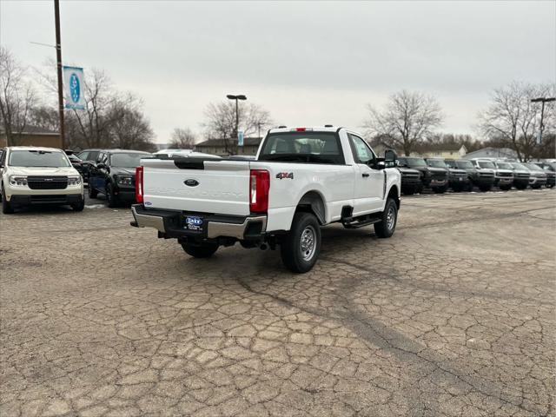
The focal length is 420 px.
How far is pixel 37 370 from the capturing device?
312 centimetres

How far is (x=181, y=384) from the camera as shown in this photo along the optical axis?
9.61 ft

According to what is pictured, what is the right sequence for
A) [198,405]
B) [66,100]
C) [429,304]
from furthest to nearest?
[66,100]
[429,304]
[198,405]

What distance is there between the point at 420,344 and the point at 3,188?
10980 millimetres

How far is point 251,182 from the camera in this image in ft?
15.2

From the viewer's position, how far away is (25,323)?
3.97 m

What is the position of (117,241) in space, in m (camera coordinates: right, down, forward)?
(-2.91, 0.61, 7.59)

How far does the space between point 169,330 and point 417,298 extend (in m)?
2.72

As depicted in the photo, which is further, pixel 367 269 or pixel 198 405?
pixel 367 269

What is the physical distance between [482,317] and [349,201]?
2833 mm

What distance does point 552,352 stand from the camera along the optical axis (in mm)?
3502

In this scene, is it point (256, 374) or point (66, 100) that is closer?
point (256, 374)

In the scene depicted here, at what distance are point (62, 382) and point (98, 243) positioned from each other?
15.8 ft

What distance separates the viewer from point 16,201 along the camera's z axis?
33.8 ft

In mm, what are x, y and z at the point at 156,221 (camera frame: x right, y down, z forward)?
(-1486, 165, 5125)

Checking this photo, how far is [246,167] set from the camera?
464 cm

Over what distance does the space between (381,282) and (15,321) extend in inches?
159

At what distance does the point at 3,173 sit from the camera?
10570mm

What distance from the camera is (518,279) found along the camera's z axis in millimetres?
5574

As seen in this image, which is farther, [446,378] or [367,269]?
[367,269]

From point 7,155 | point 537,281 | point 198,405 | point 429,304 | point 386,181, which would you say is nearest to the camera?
point 198,405

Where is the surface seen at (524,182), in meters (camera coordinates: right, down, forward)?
(15.60, -1.62, 26.48)

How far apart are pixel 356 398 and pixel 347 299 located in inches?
74.1
